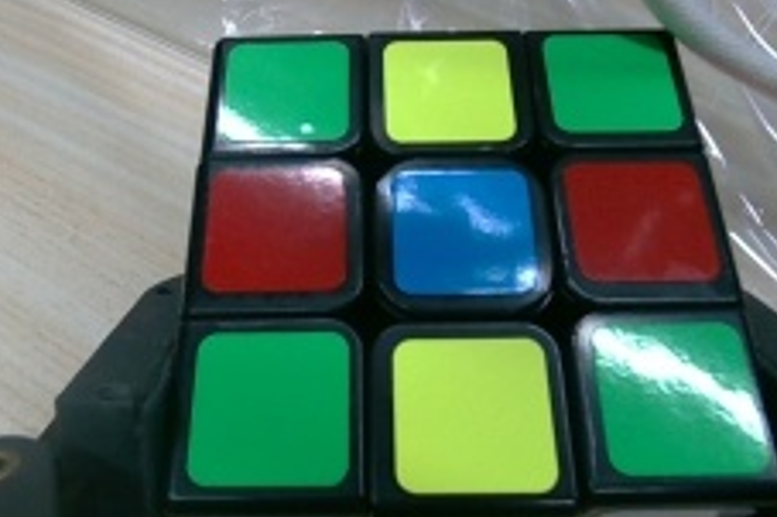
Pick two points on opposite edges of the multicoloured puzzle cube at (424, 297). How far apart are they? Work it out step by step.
Actual span ≈ 4.8 cm
Edge pixels: (186, 297), (741, 297)
Span in the image = 741 − 186 = 555 px
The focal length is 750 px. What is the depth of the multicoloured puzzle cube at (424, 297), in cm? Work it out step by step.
Distance from the camera = focal length × actual span ÷ span in the image = 750 × 4.8 ÷ 555 = 6.5 cm
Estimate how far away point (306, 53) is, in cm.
7.7
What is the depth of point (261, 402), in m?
0.06
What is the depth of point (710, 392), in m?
0.06
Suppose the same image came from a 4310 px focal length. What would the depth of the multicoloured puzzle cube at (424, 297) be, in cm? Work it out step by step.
Distance from the camera = focal length × actual span ÷ span in the image = 4310 × 4.8 ÷ 555 = 37.3 cm
